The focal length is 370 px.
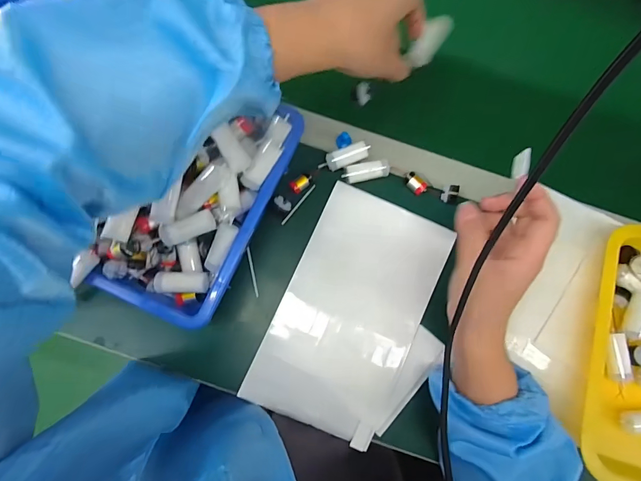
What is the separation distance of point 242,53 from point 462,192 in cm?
29.1

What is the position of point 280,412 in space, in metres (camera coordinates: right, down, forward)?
(-0.042, 0.184, 0.389)

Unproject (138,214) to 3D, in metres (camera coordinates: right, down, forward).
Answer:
(-0.164, -0.023, 0.348)

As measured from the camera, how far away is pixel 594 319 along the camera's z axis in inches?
13.94

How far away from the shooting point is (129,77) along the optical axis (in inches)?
8.55

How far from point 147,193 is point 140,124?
56 mm

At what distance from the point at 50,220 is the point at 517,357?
420 millimetres

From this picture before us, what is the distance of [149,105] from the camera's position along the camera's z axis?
0.231m

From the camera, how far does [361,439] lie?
0.387 m

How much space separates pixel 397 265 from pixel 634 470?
298mm

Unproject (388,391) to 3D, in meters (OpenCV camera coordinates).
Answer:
(0.075, 0.165, 0.393)

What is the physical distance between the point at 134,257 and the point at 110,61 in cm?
20.1

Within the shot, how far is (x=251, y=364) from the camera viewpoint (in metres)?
0.401

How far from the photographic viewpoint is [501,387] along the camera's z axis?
321 mm

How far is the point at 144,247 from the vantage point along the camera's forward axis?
1.186ft

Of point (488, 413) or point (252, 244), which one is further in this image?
point (252, 244)

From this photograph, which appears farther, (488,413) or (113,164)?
(488,413)

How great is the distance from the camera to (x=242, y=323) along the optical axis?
0.415m

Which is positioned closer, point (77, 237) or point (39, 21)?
point (39, 21)

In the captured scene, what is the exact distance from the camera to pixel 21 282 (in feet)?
0.655

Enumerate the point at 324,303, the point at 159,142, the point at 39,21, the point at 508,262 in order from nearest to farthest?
1. the point at 39,21
2. the point at 159,142
3. the point at 508,262
4. the point at 324,303

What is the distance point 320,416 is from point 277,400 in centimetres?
5.0

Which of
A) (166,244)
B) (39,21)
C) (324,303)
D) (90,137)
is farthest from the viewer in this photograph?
(324,303)
